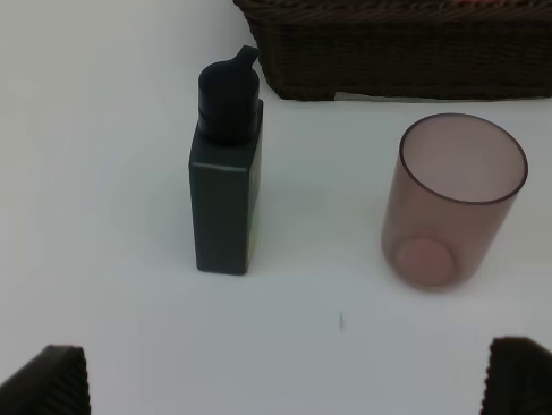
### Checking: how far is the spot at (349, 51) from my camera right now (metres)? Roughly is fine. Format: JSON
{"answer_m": 0.50}

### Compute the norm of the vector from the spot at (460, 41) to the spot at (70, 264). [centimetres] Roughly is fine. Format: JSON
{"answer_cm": 31}

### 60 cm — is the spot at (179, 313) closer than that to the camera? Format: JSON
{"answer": true}

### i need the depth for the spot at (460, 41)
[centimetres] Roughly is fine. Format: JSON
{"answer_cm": 49}

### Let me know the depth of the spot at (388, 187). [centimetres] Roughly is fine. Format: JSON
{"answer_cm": 49}

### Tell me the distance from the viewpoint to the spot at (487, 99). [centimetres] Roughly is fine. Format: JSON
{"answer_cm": 55}

